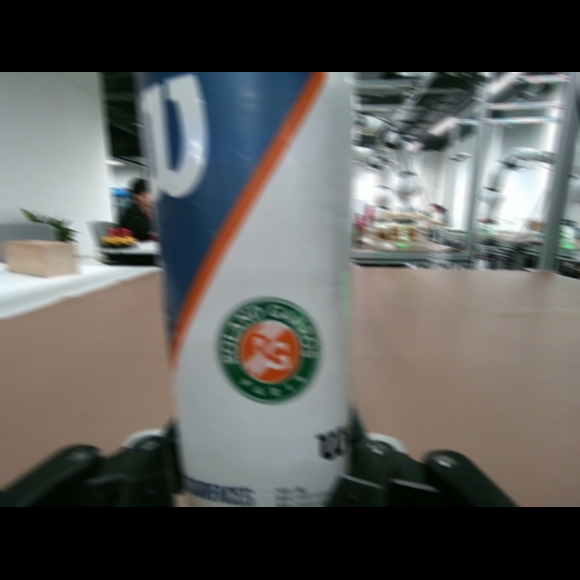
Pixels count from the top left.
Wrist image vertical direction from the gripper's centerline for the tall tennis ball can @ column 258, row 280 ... up
